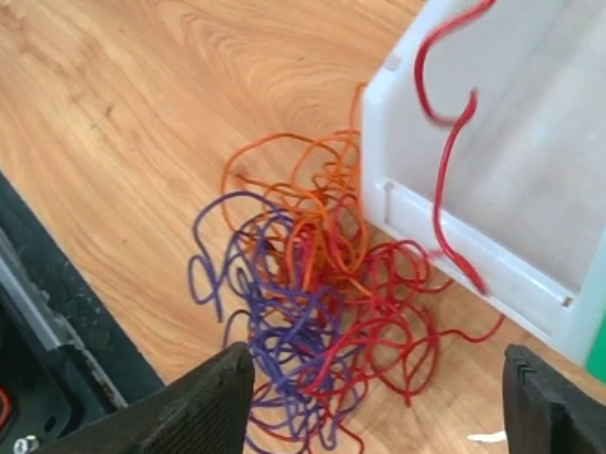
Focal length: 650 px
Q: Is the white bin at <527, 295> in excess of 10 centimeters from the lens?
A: Yes.
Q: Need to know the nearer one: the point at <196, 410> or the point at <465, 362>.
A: The point at <196, 410>.
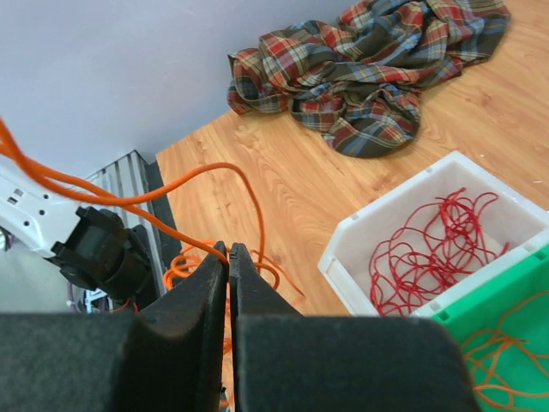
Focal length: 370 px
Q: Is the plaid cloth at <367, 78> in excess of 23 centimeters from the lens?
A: Yes.
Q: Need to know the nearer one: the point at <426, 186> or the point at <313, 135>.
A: The point at <426, 186>.
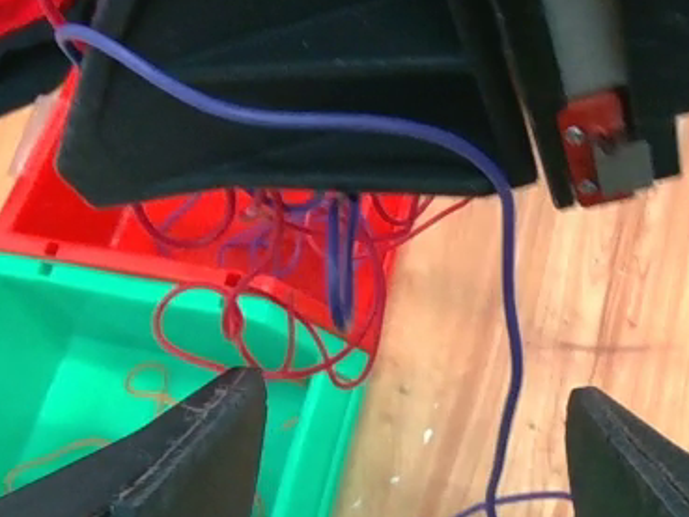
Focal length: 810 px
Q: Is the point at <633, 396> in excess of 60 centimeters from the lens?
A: No.
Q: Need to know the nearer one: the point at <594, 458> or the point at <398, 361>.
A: The point at <594, 458>.
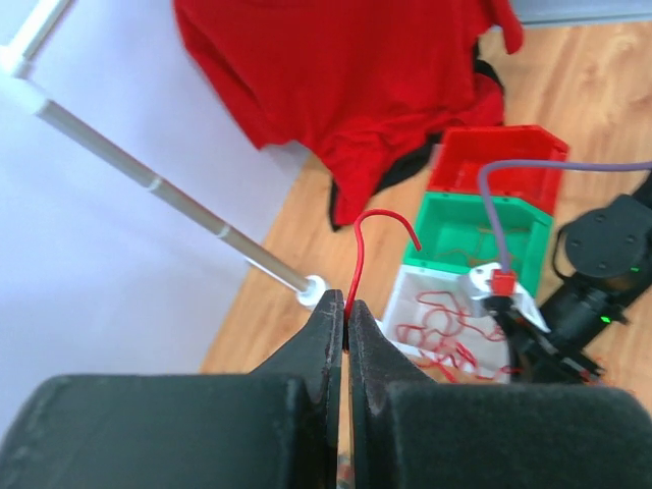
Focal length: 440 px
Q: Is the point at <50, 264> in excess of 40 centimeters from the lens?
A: Yes.
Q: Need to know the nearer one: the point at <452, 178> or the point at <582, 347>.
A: The point at <582, 347>.
